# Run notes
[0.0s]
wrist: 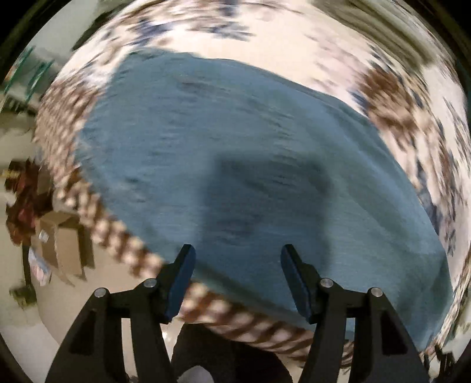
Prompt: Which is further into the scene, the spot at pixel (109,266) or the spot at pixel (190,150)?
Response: The spot at pixel (109,266).

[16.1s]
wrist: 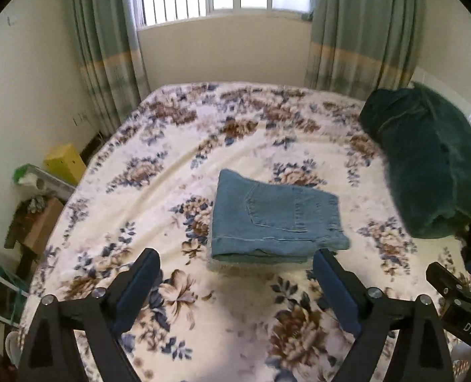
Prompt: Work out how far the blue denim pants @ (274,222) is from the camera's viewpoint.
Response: 44.1 centimeters.

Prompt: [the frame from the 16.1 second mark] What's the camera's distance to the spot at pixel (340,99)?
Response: 109.3 centimeters.

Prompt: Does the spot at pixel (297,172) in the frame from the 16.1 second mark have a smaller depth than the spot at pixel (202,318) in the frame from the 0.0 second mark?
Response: No.

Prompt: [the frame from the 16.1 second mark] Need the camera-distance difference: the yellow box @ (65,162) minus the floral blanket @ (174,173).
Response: 37.3 centimeters.

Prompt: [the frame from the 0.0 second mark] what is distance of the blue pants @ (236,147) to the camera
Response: 16.8 centimeters.

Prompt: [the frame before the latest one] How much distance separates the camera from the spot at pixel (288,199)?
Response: 16.7 centimeters.

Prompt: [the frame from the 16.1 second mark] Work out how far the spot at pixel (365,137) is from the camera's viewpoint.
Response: 82.8 centimeters.

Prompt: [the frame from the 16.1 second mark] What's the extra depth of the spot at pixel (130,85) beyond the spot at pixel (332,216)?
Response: 87.5 centimeters.

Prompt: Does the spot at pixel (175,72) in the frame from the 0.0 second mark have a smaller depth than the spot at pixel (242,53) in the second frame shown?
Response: Yes.

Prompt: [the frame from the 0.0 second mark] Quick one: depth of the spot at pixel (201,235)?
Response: 16.3 centimeters.

